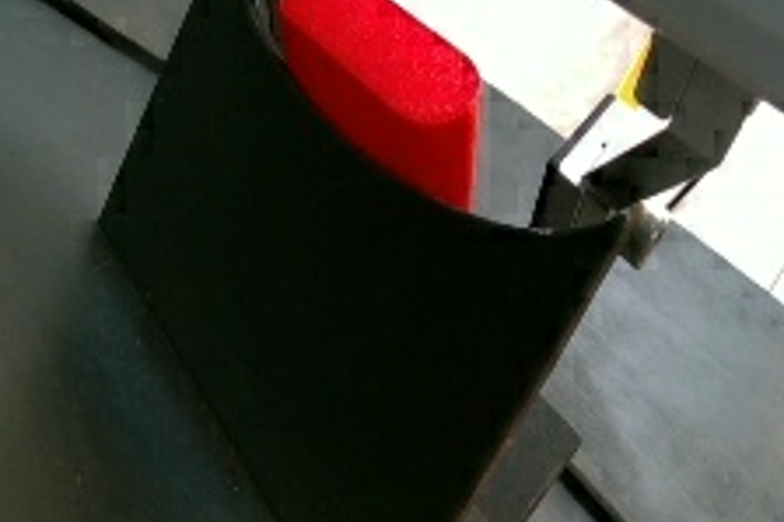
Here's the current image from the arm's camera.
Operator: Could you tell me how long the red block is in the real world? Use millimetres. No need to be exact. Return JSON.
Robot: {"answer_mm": 53}
